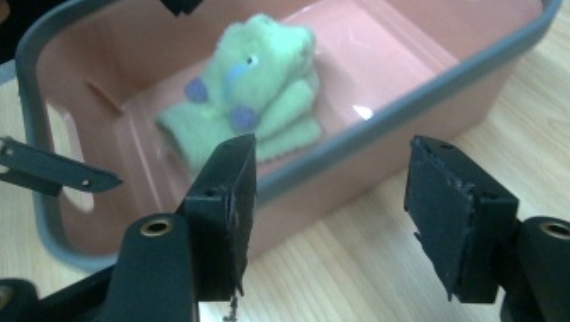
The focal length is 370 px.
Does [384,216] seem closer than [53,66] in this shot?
Yes

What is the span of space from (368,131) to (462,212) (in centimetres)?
8.2

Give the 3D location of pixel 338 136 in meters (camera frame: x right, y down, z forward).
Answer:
(0.022, -0.010, 0.150)

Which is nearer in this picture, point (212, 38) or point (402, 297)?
point (402, 297)

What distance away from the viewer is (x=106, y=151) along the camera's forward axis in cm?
26.0

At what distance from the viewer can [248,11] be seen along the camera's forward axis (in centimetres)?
29.8

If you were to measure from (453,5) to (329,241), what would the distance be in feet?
0.58

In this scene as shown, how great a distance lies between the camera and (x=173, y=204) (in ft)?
0.82

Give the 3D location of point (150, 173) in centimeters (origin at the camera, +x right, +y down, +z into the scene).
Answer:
(-9.6, 0.9, 26.7)

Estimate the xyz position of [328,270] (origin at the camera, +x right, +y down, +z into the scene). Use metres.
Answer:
(0.025, 0.062, 0.212)

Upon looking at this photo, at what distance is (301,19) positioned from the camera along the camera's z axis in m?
0.32

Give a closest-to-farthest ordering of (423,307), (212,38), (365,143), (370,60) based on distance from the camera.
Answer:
(365,143) → (423,307) → (370,60) → (212,38)

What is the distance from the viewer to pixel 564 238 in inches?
2.50

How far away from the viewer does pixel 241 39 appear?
0.24 m

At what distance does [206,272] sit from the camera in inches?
3.01

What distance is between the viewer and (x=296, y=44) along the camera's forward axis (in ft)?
0.74

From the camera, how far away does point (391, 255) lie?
209 millimetres

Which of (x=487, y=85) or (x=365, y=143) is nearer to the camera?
(x=365, y=143)

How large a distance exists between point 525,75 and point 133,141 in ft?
0.95

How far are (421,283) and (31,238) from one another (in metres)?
0.26

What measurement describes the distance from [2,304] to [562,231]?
0.09m

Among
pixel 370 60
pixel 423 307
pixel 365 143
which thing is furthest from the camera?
pixel 370 60

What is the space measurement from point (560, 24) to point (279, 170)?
26.4cm
